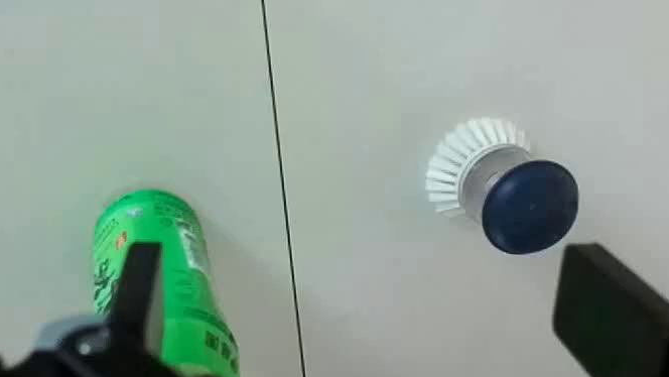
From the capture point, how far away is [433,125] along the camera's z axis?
479mm

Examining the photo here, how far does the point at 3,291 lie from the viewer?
0.438 m

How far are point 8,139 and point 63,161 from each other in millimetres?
34

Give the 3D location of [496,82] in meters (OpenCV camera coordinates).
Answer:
(0.099, -0.066, 0.481)

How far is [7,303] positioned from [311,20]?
0.257 m

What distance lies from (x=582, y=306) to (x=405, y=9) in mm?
315

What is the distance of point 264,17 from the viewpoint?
42.5 centimetres

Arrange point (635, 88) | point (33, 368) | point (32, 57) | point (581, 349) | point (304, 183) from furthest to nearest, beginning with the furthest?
1. point (635, 88)
2. point (304, 183)
3. point (32, 57)
4. point (581, 349)
5. point (33, 368)

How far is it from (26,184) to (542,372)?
400 millimetres

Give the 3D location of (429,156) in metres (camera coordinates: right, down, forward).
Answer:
(0.059, -0.020, 0.487)

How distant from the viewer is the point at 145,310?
124mm

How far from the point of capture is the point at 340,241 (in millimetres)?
492

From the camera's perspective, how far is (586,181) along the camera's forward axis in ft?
1.732

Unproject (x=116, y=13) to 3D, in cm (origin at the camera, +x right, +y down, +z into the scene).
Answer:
(-12.1, -9.8, 39.9)

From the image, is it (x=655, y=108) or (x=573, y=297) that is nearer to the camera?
(x=573, y=297)

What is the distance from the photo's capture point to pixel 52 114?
1.339ft

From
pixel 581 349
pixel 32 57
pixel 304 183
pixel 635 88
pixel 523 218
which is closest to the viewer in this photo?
pixel 581 349

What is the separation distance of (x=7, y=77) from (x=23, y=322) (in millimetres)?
159

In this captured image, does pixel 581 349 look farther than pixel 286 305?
No

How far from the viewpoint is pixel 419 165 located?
1.600 ft

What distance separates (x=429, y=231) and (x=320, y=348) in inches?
4.36

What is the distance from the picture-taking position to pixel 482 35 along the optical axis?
0.466 meters

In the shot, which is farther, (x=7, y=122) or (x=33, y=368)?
(x=7, y=122)
